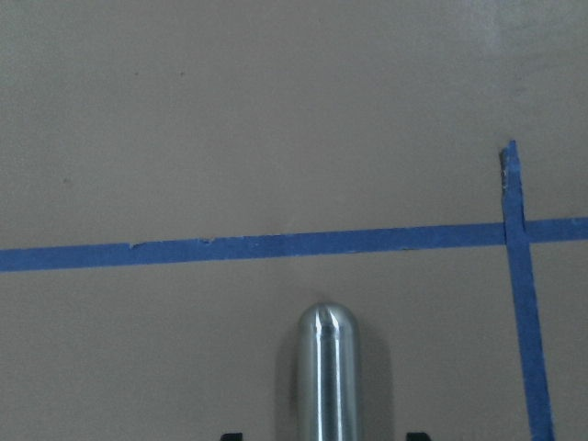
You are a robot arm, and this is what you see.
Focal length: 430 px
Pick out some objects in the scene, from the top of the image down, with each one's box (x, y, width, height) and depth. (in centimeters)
1. blue tape: [501, 141, 54, 300]; 17.7 cm
2. blue tape: [526, 218, 62, 25]; 18.7 cm
3. blue tape: [0, 223, 504, 49]; 18.6 cm
4. silver metal cylinder: [298, 303, 63, 138]; 17.3 cm

